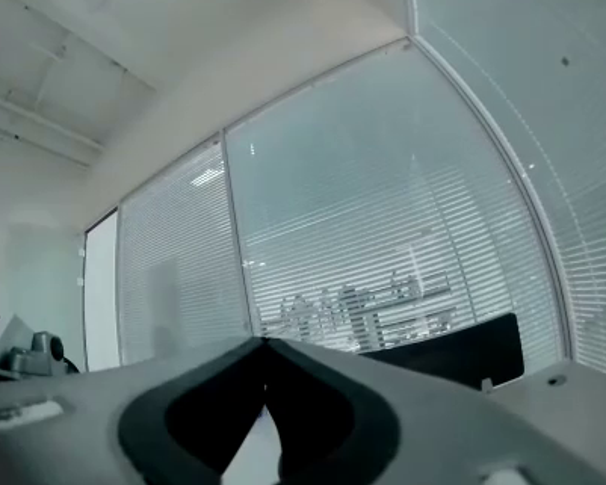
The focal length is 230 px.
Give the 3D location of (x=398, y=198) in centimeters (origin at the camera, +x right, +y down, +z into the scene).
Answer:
(36.0, -15.9, 83.2)

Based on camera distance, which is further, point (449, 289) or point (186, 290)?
point (186, 290)

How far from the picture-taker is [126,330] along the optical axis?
1.253m

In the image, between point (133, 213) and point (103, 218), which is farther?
point (103, 218)

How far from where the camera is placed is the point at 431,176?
79.9 centimetres

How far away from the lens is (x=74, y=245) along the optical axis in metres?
1.629

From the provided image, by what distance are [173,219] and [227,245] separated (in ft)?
1.568

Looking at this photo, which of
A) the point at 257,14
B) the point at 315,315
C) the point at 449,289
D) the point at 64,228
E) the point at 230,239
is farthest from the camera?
the point at 64,228

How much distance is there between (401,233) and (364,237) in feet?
0.434

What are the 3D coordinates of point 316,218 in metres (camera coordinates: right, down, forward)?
(0.057, -0.098, 0.935)

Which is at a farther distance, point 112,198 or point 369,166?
point 112,198

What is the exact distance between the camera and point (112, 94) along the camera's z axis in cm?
149.0

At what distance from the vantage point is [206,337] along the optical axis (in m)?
1.021

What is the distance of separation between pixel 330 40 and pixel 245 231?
1.207 meters

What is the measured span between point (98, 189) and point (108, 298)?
1.180 m

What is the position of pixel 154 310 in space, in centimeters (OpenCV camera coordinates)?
(-86.9, 42.8, 117.3)

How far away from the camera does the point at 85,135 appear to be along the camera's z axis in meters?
1.642

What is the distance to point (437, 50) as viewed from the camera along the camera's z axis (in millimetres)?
780

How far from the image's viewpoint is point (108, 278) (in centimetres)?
143.4

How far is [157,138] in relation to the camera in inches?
57.22

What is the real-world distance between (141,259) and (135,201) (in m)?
0.493

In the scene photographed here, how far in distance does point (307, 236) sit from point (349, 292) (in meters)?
0.275

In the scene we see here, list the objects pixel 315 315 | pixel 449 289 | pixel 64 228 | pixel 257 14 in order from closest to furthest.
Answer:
1. pixel 449 289
2. pixel 315 315
3. pixel 257 14
4. pixel 64 228
